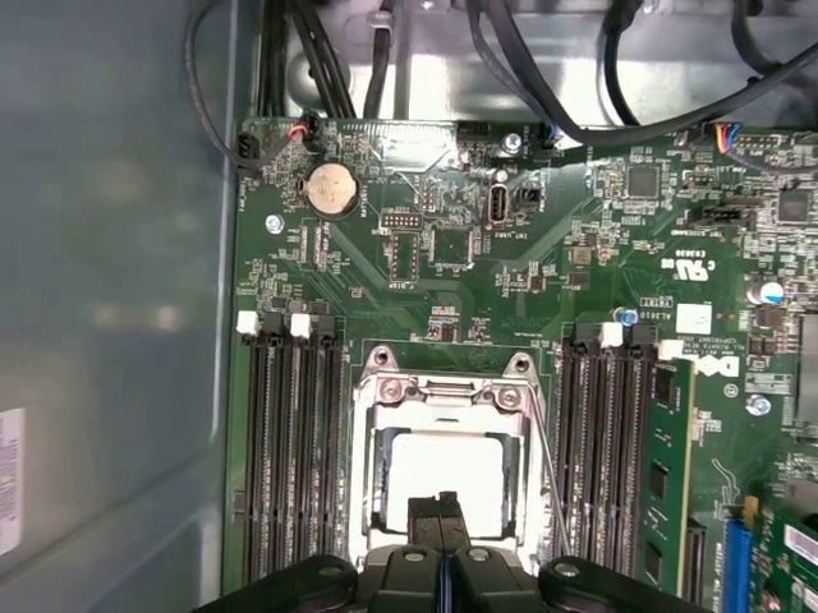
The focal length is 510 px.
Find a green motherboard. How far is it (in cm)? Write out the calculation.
Pixel: (453, 249)
Endpoints: (231, 353), (808, 374)
Size in the image = sqrt((808 - 231)**2 + (374 - 353)**2) = 577 px
Physical size ~ 22.7 cm
Depth = focal length * physical size / size in the image = 510 * 22.7 / 577 = 20.1 cm
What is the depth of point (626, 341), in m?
0.187
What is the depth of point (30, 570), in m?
0.111
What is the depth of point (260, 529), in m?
0.206
